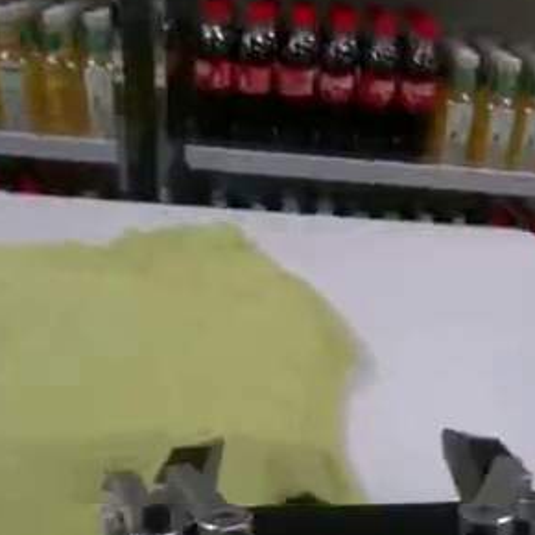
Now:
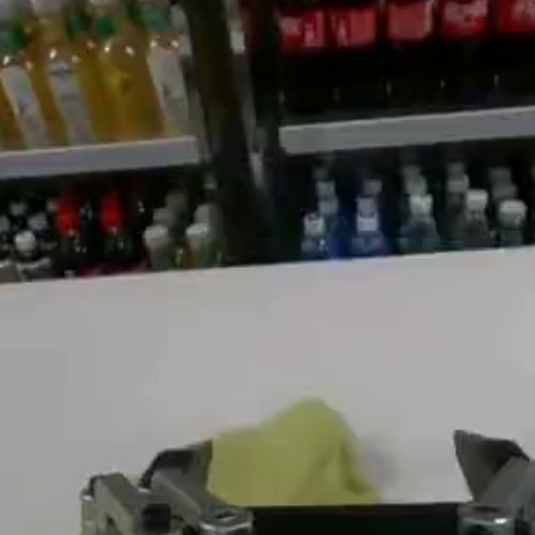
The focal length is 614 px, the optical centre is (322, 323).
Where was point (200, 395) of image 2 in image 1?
[100, 256]
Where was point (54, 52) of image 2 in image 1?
[5, 53]
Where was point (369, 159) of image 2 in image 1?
[255, 186]
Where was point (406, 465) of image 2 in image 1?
[217, 293]
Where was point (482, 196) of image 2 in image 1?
hidden
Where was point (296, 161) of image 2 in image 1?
[196, 175]
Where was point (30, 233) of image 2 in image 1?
out of view
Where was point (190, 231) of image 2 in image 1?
hidden
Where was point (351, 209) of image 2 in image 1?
hidden
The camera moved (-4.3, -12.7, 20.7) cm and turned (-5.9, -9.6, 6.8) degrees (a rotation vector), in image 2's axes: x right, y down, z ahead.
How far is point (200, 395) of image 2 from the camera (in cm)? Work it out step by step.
In image 1: (100, 256)
Lens distortion: small
Without the rotation = (100, 256) rotated by (5.9, 9.6, -6.8) degrees = (199, 216)
Parallax in y = 216 - 395 = -179 px
Pixels from centre = 216 - 323 = -107 px
Depth = (focal length × move down - pixels from centre × move ahead) / parallax = (614 × (-12.7) - (-107) × 20.7) / (-179) = (-7797.8 - (-2214.9)) / (-179) = -5582.9 / (-179) = 31.2 cm
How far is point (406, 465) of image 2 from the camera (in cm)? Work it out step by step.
In image 1: (217, 293)
Lens distortion: small
Without the rotation = (217, 293) rotated by (5.9, 9.6, -6.8) degrees = (314, 237)
Parallax in y = 237 - 465 = -228 px
Pixels from centre = 237 - 323 = -86 px
Depth = (focal length × move down - pixels from centre × move ahead) / parallax = (614 × (-12.7) - (-86) × 20.7) / (-228) = (-7797.8 - (-1780.2)) / (-228) = -6017.6 / (-228) = 26.4 cm
